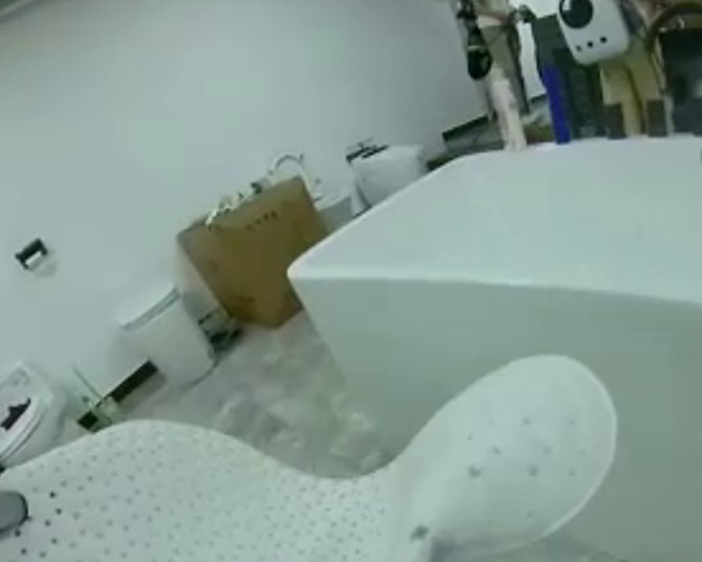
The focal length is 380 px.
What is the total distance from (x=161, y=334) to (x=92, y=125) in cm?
143.9

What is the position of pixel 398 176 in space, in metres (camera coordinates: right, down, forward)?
(0.352, -0.822, 3.074)

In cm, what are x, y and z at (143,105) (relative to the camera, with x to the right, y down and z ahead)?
(-131.9, -116.6, 240.6)

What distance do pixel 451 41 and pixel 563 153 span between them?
13.435 feet

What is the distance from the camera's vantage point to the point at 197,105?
2.615m

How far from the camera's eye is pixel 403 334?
608mm

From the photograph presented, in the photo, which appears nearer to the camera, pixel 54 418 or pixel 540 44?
pixel 54 418

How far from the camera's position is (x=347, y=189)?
3.376 m

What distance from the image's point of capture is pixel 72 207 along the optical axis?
2.183 m

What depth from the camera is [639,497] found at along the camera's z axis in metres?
0.383

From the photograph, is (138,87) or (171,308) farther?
(138,87)

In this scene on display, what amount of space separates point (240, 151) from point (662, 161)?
266.8 centimetres

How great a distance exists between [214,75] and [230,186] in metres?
0.800

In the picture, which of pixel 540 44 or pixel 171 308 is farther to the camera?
pixel 540 44

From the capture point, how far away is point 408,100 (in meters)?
3.767

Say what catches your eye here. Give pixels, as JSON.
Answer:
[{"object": "mat", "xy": [479, 466]}]

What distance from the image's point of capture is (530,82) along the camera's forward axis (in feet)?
14.347

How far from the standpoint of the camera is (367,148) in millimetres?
3379
